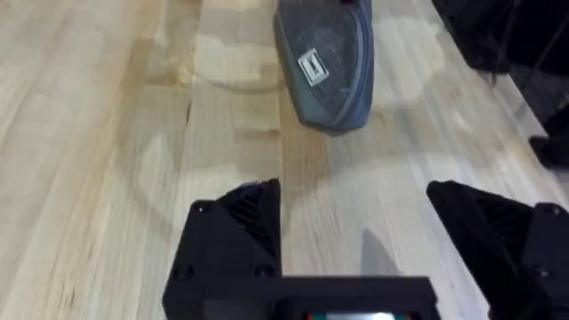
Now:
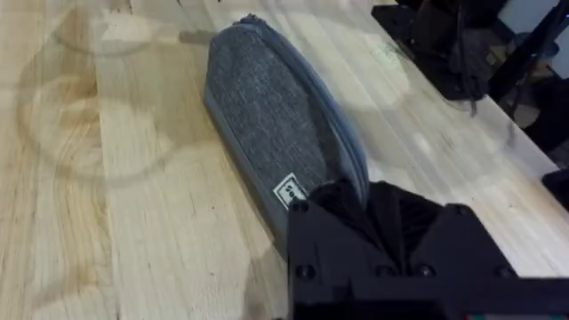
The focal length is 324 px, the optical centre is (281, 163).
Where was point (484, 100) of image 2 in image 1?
[505, 78]
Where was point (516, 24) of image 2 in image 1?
out of view
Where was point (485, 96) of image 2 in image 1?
[507, 75]
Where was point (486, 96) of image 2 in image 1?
[508, 76]
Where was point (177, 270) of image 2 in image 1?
[229, 96]
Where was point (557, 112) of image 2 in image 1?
out of view
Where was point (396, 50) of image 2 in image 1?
[441, 24]
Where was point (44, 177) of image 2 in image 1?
[160, 24]
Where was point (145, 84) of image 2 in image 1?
out of view
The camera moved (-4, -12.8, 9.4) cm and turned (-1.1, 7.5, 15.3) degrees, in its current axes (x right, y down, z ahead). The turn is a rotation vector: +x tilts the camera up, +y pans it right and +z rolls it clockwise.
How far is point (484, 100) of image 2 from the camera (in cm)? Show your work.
Same point in image 1: (505, 78)
Lens distortion: small
Without the rotation = (505, 78) rotated by (1.1, -7.5, -15.3) degrees = (421, 30)
Shift in y = 30 - 100 = -70 px
Pixels from centre = 30 - 163 = -133 px
Depth = (focal length × move down - pixels from centre × move ahead) / shift = (324 × (-12.8) - (-133) × 9.4) / (-70) = (-4147.2 - (-1250.2)) / (-70) = -2897 / (-70) = 41.4 cm
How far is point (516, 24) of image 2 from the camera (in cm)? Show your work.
Same point in image 1: out of view, so can't triangulate
Depth by eye ≈ 223.9 cm
